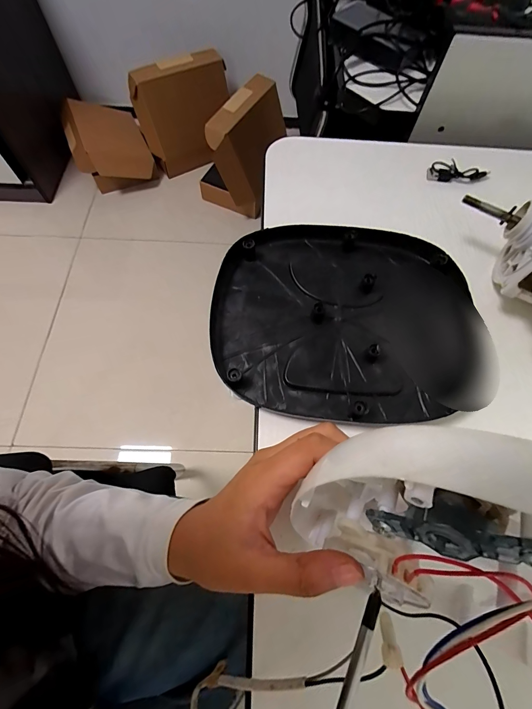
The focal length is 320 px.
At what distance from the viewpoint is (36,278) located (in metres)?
1.493

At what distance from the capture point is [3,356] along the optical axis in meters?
1.750

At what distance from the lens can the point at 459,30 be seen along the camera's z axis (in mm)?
345

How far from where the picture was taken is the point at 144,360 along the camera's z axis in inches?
68.97

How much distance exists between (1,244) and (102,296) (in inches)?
15.74

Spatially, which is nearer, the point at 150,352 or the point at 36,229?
the point at 36,229

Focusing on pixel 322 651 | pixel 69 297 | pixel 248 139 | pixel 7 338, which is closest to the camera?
pixel 322 651

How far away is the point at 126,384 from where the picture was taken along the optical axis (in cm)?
181.1

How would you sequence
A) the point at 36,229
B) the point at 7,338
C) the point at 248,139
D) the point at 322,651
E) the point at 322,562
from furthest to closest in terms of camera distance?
the point at 7,338 > the point at 36,229 > the point at 248,139 > the point at 322,651 > the point at 322,562

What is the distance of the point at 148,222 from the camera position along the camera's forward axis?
1.287 meters

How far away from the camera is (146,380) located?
1803 millimetres

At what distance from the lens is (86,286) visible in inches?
56.46

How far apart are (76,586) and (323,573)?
0.753 feet

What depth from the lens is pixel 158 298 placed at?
153.0 centimetres

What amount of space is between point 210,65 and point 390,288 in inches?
54.05

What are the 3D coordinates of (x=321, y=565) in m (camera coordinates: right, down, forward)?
(0.026, 0.098, 0.148)

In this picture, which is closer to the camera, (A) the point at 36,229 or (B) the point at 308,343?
(B) the point at 308,343

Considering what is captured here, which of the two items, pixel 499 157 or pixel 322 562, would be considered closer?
pixel 322 562

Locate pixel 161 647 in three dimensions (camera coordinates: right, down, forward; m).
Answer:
(-0.098, 0.275, 0.298)

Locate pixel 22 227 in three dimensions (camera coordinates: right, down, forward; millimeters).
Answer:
(-935, -487, 1225)

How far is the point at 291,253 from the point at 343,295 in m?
0.069

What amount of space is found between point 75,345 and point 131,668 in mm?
1675

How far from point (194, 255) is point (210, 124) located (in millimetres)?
458
